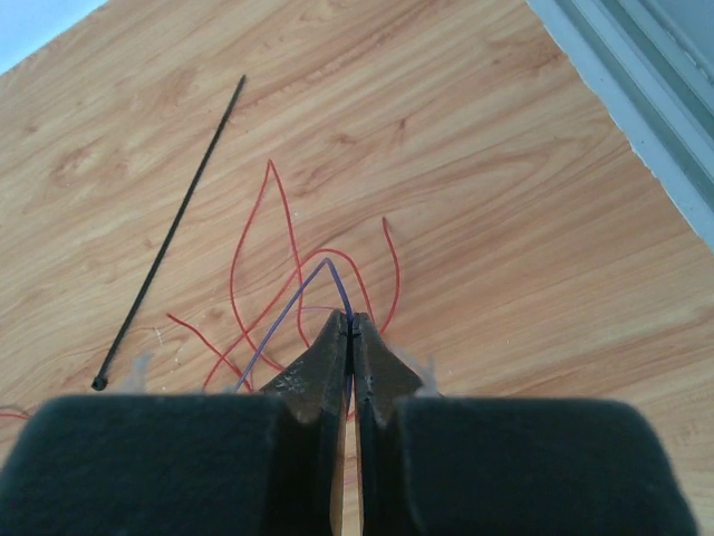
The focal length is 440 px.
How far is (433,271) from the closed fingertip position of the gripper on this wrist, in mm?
110

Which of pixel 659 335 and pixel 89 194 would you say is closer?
pixel 659 335

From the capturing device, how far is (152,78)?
35.8 cm

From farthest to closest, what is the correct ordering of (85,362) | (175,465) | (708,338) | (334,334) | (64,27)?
(64,27), (85,362), (708,338), (334,334), (175,465)

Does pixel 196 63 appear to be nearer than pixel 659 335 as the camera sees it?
No

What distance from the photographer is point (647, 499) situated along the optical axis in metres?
0.03

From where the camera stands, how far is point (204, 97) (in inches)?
13.14

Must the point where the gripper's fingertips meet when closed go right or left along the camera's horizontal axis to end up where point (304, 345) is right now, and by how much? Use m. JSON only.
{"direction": "left", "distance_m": 0.023}

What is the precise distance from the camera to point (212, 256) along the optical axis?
0.29m

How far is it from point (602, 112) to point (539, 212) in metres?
0.07

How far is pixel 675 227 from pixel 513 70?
126mm

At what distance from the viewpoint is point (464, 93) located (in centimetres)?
26.6

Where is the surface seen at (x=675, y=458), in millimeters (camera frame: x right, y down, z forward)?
(143, 86, 191)

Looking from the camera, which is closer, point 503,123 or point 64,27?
point 503,123

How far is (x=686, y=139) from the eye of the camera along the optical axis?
238 millimetres

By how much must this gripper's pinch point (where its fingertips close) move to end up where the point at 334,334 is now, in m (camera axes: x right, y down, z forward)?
(0.001, -0.001, -0.030)

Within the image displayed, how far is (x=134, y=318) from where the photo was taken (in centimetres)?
30.4

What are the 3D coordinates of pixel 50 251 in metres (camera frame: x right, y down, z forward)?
(-0.245, -0.011, 0.347)

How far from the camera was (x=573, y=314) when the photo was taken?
21.8 centimetres

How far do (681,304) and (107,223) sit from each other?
374 millimetres

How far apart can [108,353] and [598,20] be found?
1.284ft

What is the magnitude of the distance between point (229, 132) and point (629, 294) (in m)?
0.28

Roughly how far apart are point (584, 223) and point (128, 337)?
0.30 meters

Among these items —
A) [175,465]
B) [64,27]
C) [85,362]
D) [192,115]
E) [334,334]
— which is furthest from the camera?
[64,27]

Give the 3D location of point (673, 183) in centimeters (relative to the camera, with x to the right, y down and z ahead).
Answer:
(16.7, -4.3, 22.4)

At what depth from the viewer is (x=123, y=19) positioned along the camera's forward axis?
0.39 m

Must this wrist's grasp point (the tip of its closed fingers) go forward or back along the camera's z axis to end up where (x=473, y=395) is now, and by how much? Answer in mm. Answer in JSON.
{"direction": "forward", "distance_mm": 75}
